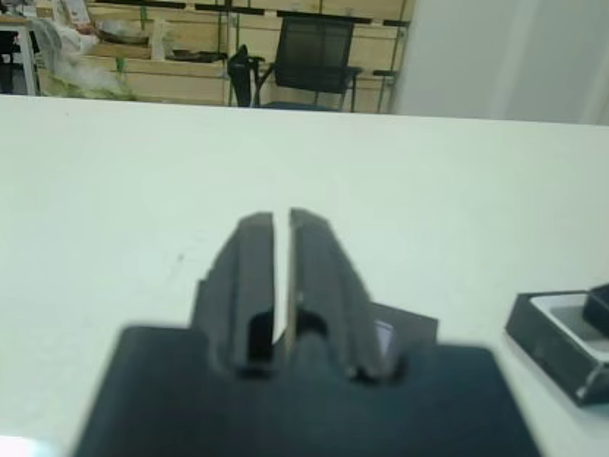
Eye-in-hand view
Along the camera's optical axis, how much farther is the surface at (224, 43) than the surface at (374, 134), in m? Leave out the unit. 1.73
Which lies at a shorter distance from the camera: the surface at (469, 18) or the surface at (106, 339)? surface at (106, 339)
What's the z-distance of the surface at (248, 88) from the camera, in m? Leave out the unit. 2.13
